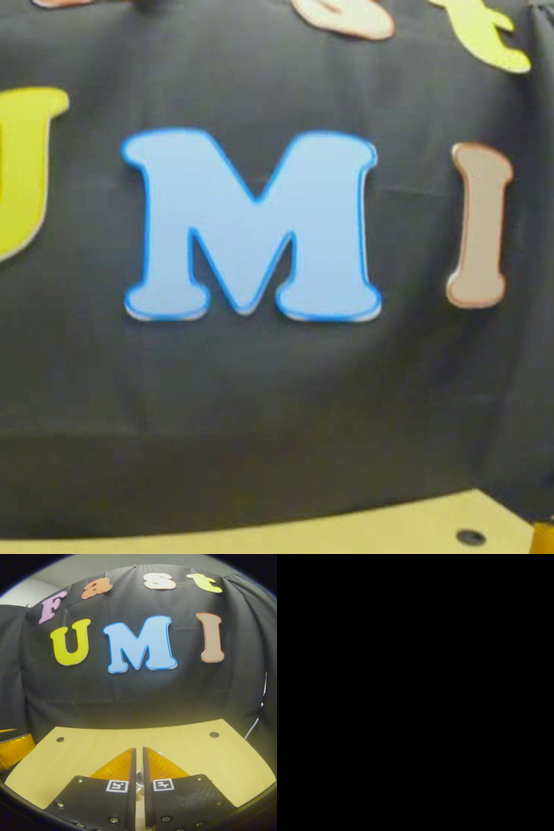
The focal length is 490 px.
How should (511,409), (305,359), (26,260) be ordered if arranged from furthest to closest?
(511,409)
(305,359)
(26,260)

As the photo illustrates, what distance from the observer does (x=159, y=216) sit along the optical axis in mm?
682

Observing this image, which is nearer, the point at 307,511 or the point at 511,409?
the point at 307,511

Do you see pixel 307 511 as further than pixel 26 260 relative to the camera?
Yes

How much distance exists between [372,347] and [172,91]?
57.5 centimetres

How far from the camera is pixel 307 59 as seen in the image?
76.0cm

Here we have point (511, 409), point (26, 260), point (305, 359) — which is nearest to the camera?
point (26, 260)

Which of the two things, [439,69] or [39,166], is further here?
[439,69]

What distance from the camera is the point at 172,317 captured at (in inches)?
27.37

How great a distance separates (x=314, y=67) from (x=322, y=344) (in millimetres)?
541

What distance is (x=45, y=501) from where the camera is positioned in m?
0.609

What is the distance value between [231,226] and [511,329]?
0.641 m

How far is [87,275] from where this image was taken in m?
0.661

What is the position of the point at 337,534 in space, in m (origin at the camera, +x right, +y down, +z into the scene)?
(0.131, 0.504, 0.732)

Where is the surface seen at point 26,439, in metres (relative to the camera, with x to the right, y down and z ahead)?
(-0.376, 0.269, 0.607)

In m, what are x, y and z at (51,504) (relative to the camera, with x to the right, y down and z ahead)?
(-0.351, 0.401, 0.612)

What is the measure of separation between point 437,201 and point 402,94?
234mm

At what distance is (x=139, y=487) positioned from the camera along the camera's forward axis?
2.194 feet

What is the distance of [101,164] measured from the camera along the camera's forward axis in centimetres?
67.2

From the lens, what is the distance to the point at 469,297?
2.817 ft

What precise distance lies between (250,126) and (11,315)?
19.29 inches

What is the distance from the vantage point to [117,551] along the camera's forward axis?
61.7 cm

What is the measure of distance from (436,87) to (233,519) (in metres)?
0.999
